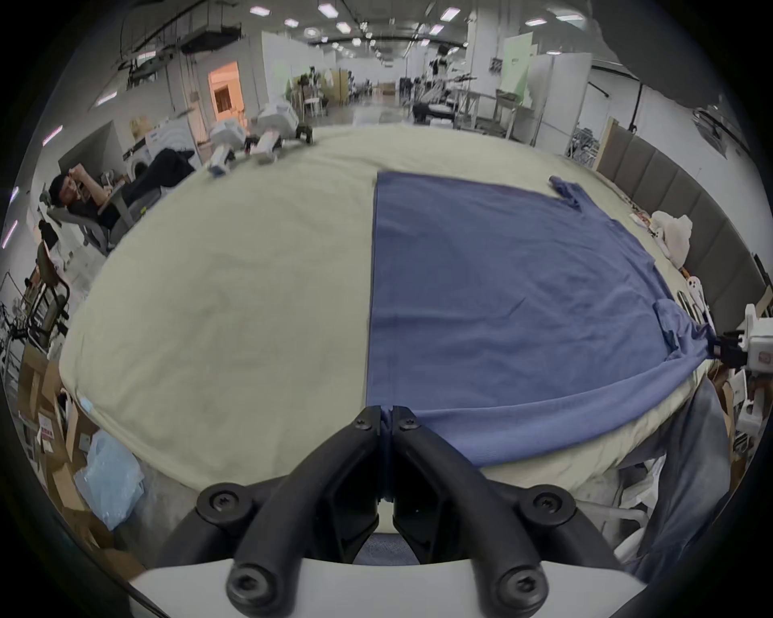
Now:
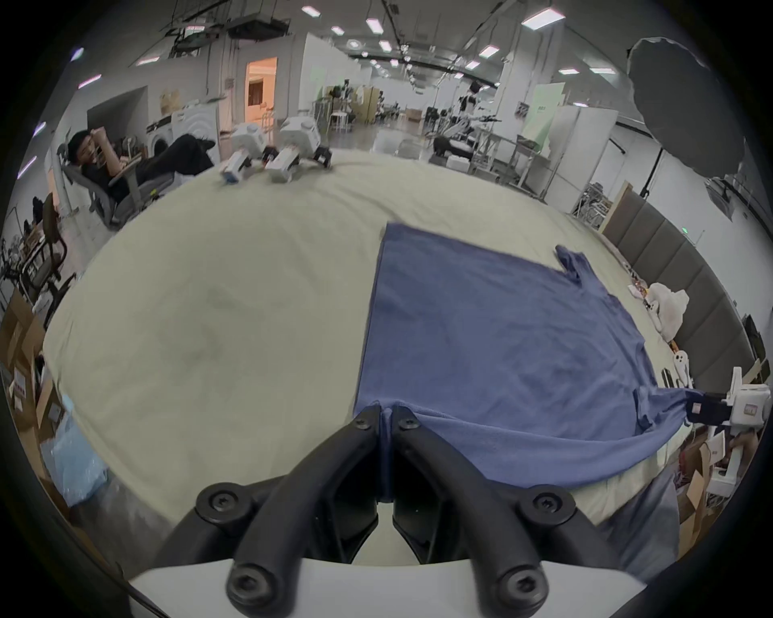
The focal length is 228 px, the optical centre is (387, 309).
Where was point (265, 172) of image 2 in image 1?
[250, 158]
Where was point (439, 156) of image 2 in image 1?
[421, 122]
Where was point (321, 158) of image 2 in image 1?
[303, 135]
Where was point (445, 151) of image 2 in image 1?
[425, 116]
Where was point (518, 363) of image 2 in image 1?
[530, 271]
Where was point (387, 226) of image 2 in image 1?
[377, 175]
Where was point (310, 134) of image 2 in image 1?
[287, 115]
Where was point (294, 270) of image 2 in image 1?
[295, 223]
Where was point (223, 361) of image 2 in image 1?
[234, 310]
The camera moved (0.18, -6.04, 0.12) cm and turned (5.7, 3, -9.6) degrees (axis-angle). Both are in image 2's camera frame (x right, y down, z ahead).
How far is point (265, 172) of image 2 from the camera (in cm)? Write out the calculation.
Same point in image 1: (250, 158)
Lens distortion: too large to triangulate
Depth ≈ 57.0 cm
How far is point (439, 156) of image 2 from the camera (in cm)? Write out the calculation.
Same point in image 1: (421, 122)
Lens distortion: too large to triangulate
Depth ≈ 324.6 cm
